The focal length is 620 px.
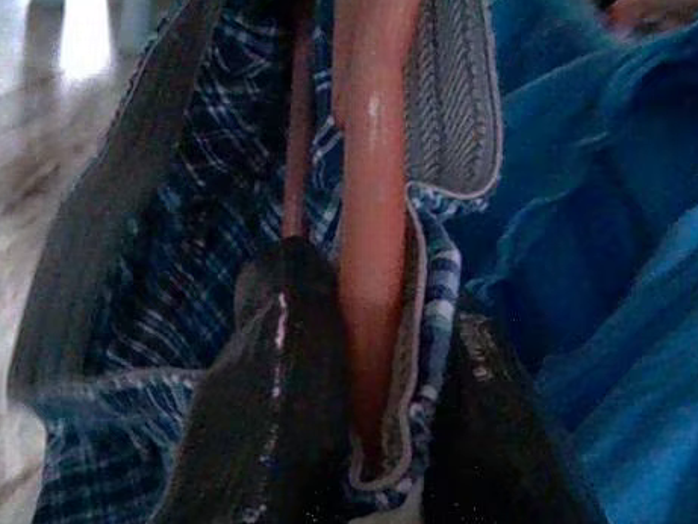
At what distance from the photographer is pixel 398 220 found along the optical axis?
7.5 centimetres

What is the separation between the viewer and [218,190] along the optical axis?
6.44 inches

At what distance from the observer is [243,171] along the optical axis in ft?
0.539

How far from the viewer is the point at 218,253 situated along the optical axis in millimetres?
162

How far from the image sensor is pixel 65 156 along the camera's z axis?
1096 millimetres

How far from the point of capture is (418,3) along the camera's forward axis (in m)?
0.085

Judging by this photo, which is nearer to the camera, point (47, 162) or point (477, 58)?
point (477, 58)

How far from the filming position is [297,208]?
0.434ft

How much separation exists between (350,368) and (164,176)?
4.16 inches

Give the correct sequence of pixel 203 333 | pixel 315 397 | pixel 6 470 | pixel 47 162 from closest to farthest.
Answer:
1. pixel 315 397
2. pixel 203 333
3. pixel 6 470
4. pixel 47 162

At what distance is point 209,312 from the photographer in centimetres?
16.0

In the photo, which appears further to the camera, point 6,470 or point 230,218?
point 6,470

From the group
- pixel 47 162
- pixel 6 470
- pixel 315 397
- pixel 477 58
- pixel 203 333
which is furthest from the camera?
pixel 47 162

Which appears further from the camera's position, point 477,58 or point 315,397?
point 477,58

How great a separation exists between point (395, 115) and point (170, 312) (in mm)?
101

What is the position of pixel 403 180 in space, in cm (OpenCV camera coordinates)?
(0.7, -1.0, 7.7)

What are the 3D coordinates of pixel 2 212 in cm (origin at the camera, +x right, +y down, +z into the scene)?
(-57.4, -8.2, 97.1)

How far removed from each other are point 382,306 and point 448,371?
1.1cm

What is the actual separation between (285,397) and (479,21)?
88 mm

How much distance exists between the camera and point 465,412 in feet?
0.215

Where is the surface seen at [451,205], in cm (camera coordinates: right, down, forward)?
(1.5, -0.9, 9.6)

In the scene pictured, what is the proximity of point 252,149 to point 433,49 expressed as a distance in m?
0.062

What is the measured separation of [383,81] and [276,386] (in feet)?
0.137
